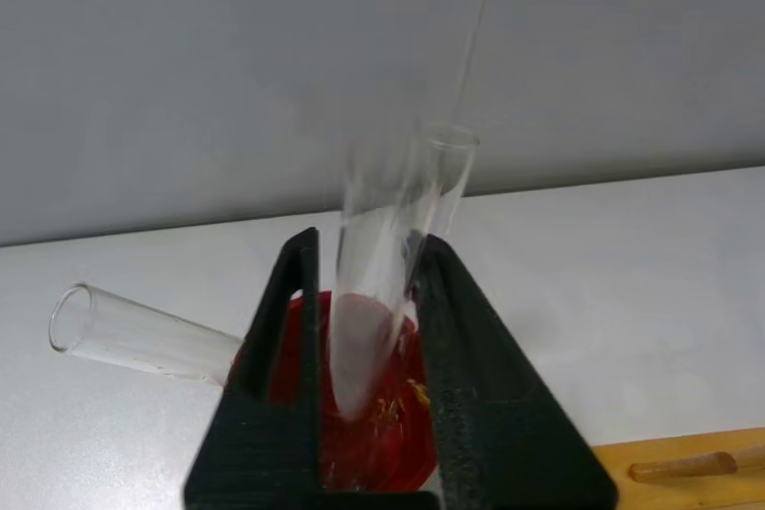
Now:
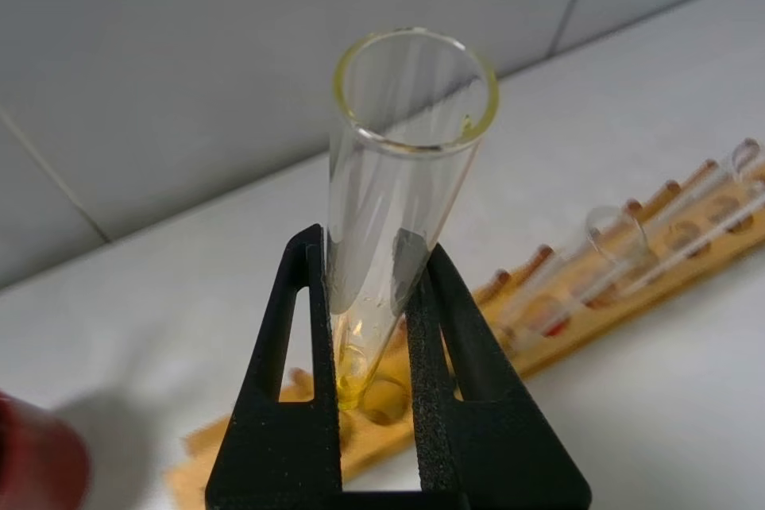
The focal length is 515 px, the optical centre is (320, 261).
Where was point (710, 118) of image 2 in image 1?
out of view
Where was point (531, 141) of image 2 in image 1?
out of view
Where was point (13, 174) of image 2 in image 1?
[429, 75]
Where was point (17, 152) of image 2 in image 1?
[454, 49]
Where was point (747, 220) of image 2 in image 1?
out of view
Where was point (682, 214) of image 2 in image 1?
out of view
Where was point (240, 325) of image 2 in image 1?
[594, 330]
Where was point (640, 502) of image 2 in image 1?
out of view
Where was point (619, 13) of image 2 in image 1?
out of view
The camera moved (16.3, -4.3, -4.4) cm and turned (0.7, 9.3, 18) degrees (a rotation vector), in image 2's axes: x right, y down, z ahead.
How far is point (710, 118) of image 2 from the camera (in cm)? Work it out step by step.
Same point in image 1: out of view, so can't triangulate
Depth by eye ≈ 40.6 cm
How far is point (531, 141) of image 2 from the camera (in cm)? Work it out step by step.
Same point in image 1: out of view, so can't triangulate
Depth by eye ≈ 40.3 cm
